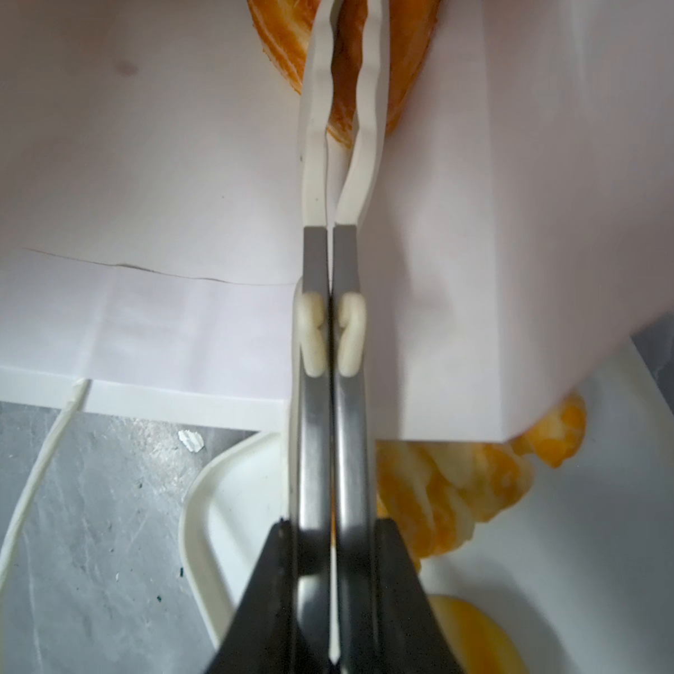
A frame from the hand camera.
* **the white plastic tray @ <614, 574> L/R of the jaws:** right
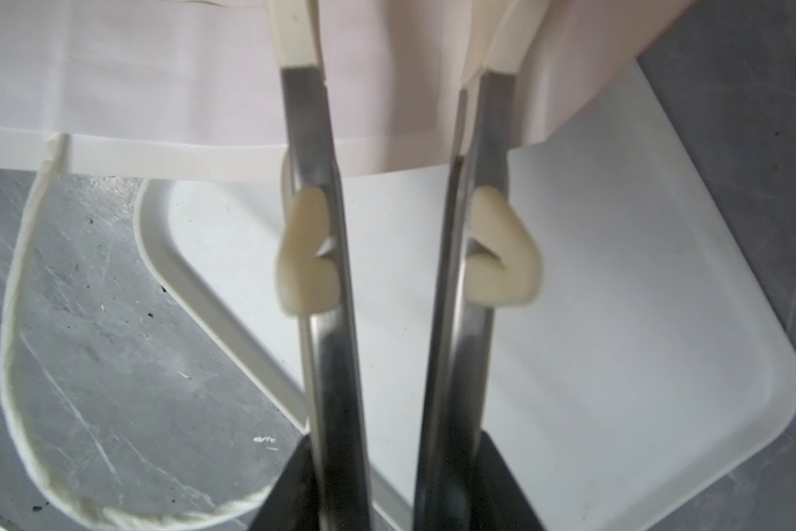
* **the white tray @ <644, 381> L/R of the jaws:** right
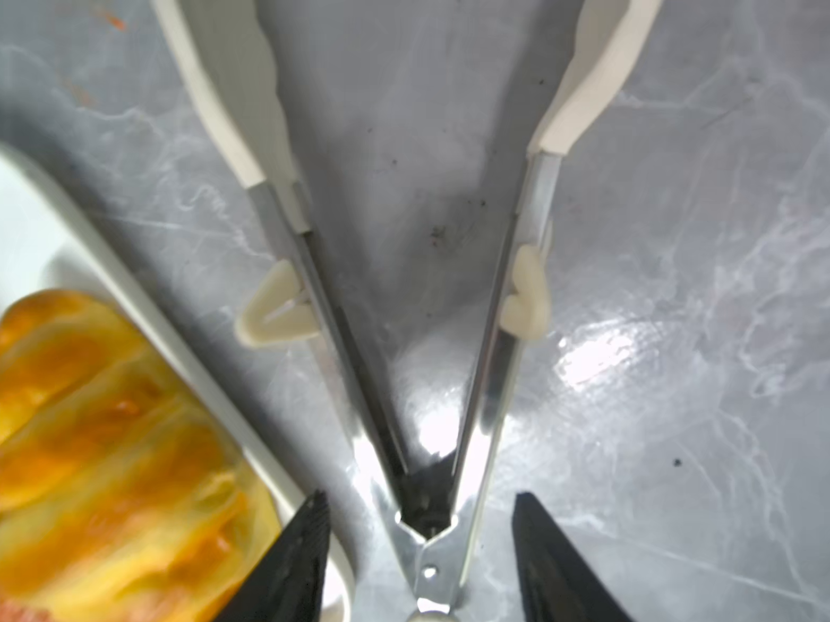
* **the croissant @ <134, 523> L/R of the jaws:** left
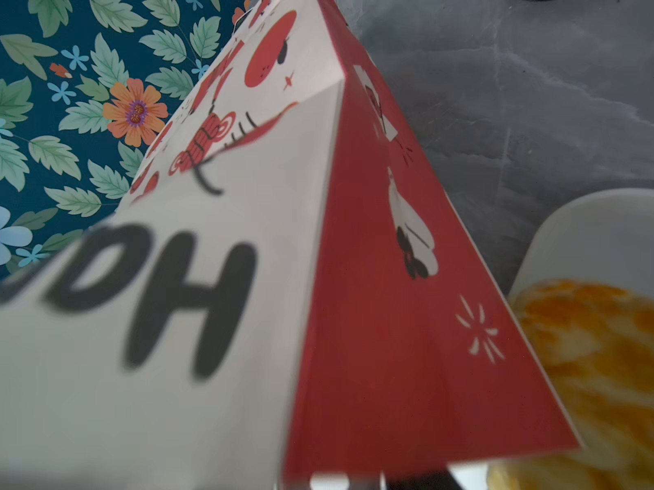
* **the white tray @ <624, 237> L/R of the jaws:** right
